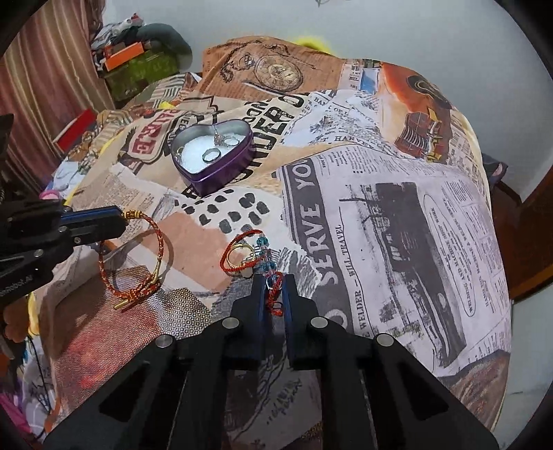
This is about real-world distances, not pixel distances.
Can you estimate how far the spot at (412, 130) is from the spot at (325, 249)? No need to be exact. Answer: ~34 cm
Is the spot at (325, 249) farther from the camera than the spot at (353, 176)? Answer: No
Find which of the spot at (412, 130) and the spot at (92, 191) lies farther from the camera. Answer: The spot at (412, 130)
Tell me how far it is between the spot at (353, 176) and the spot at (443, 154). No need to be exact. Answer: ~27 cm
Depth estimate for the spot at (443, 154), please. No need to be exact. Answer: ~27 cm
Assess if the spot at (391, 159) is at a larger distance from the camera than the spot at (202, 109). Answer: No
For the log: distance between the spot at (92, 191) and the spot at (202, 109)? No need to be exact. Answer: ~33 cm
